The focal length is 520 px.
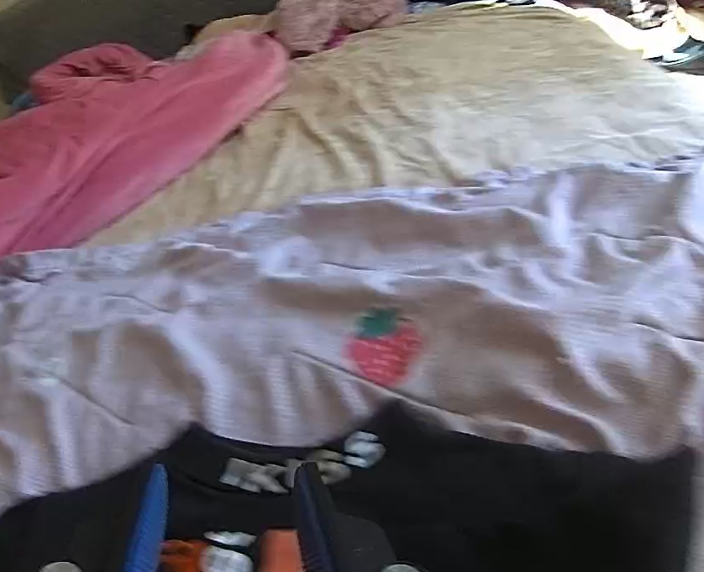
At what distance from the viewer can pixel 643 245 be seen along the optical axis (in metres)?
0.371

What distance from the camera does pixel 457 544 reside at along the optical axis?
0.742 ft

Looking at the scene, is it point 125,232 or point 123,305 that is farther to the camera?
point 125,232

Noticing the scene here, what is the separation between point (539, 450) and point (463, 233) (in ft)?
0.695

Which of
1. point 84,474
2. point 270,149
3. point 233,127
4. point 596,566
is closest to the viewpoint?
point 596,566

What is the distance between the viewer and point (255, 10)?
5.303ft

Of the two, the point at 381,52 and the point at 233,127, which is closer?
the point at 233,127

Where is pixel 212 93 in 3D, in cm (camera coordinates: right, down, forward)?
(-23.6, -35.8, 87.6)

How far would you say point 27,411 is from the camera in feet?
1.256

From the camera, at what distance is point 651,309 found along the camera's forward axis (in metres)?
0.315

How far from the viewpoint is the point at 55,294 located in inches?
21.73

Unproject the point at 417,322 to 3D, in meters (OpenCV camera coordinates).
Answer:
(0.046, 0.024, 0.363)

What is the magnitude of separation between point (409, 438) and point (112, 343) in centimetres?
28.0

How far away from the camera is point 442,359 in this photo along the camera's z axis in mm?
330

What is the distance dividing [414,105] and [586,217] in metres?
0.416

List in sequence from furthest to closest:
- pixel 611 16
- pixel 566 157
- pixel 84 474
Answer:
1. pixel 611 16
2. pixel 566 157
3. pixel 84 474

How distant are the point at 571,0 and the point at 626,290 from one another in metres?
1.232

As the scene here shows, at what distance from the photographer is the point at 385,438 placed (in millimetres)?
288

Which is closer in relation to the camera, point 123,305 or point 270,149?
point 123,305

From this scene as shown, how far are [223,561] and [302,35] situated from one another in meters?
1.303

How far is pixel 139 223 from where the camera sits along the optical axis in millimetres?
713

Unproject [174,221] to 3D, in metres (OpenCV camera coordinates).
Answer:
(-0.241, -0.093, 0.678)

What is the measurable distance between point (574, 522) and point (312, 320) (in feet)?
0.797
